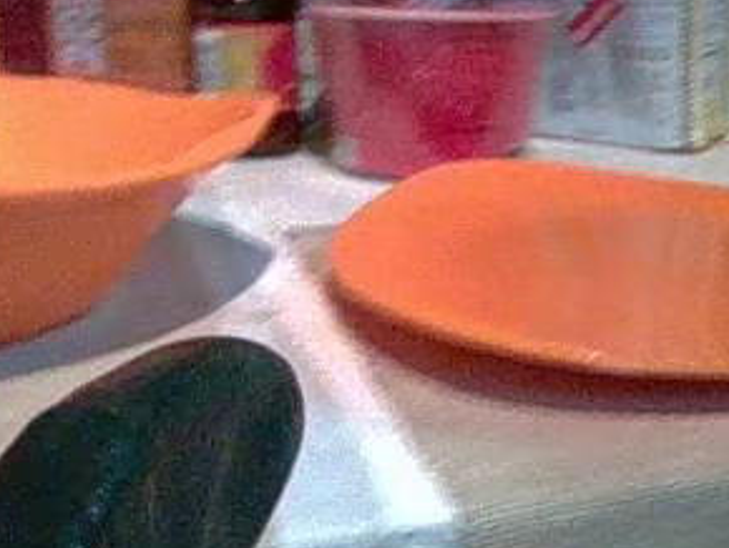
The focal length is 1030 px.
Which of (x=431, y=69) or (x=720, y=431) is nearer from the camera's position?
(x=720, y=431)

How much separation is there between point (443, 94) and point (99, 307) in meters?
0.21

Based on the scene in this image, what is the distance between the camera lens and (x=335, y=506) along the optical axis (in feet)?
0.70

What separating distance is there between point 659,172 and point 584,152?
0.06 meters

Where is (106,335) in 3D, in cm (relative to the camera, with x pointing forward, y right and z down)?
(30.6, -7.3, 1.8)

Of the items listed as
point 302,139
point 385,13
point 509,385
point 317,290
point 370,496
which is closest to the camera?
point 370,496

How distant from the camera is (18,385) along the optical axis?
27.5cm

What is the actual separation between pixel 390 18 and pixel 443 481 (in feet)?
0.95

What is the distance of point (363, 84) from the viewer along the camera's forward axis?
0.48m

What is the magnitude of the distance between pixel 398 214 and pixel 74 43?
262mm

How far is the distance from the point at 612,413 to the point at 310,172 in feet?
0.97

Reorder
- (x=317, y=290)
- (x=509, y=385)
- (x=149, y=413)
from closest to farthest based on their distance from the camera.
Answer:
1. (x=149, y=413)
2. (x=509, y=385)
3. (x=317, y=290)

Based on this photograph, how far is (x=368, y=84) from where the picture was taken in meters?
0.48

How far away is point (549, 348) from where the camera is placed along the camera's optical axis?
0.25 meters

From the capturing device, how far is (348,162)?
50.9 cm

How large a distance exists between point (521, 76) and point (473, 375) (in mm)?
252

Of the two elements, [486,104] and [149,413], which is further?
[486,104]

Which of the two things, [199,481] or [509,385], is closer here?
[199,481]

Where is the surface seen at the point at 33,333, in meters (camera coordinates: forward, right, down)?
(0.302, -0.091, 0.017)

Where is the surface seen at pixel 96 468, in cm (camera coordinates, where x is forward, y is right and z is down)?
(7.2, -1.8, 1.3)

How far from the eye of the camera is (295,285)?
0.35m

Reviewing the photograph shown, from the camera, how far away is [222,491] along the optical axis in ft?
0.29

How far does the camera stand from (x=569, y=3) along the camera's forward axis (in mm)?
567
